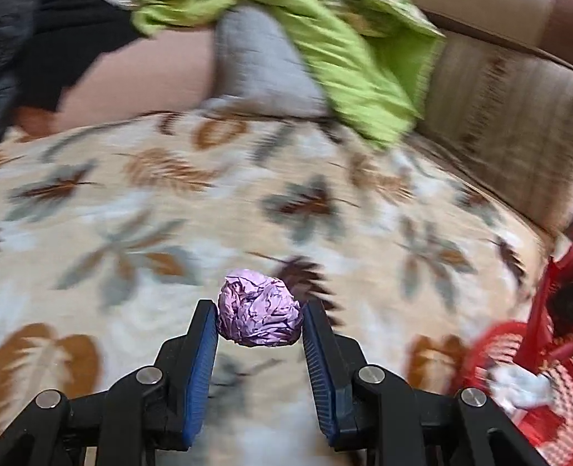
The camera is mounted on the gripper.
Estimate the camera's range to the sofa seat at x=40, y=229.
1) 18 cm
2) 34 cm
2
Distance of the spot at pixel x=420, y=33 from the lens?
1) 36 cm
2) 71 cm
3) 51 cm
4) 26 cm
2
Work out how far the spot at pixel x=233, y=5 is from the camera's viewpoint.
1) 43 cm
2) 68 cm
2
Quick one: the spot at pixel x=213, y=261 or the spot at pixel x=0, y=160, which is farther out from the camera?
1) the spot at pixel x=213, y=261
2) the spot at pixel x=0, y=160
2
